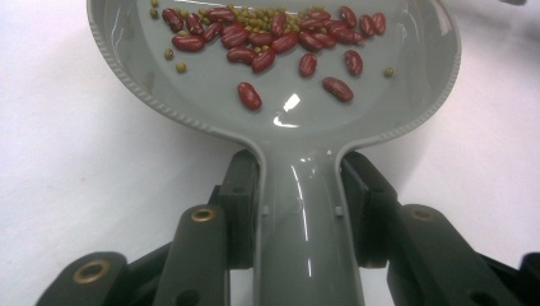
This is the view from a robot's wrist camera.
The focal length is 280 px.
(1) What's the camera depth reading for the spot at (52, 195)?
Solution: about 5.4 inches
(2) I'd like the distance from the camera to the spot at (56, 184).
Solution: about 5.5 inches
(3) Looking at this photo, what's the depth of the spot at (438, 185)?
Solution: about 6.8 inches
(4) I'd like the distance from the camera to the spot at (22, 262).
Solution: about 4.7 inches
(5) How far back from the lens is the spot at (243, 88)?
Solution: about 5.9 inches
